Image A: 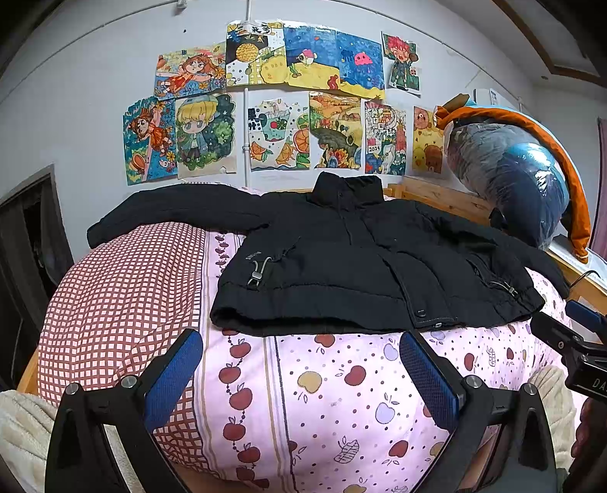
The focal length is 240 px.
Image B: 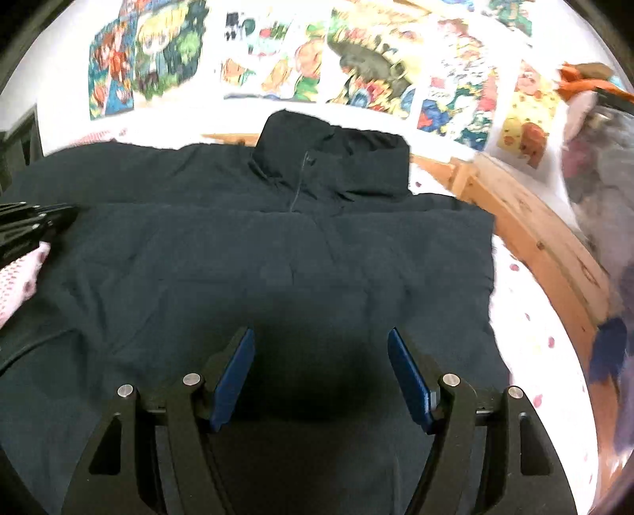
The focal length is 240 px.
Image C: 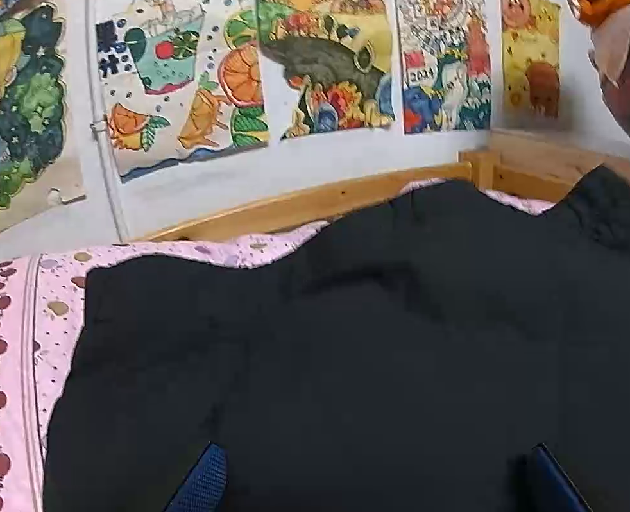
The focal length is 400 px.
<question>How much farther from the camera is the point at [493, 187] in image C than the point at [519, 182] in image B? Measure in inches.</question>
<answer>14.7 in</answer>
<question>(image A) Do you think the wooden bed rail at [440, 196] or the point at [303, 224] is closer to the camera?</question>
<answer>the point at [303, 224]</answer>
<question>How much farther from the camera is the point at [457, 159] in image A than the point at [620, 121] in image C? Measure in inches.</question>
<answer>6.0 in</answer>
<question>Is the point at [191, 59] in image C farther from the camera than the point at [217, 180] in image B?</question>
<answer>yes</answer>
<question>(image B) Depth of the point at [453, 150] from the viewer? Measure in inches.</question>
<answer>~25.9 in</answer>
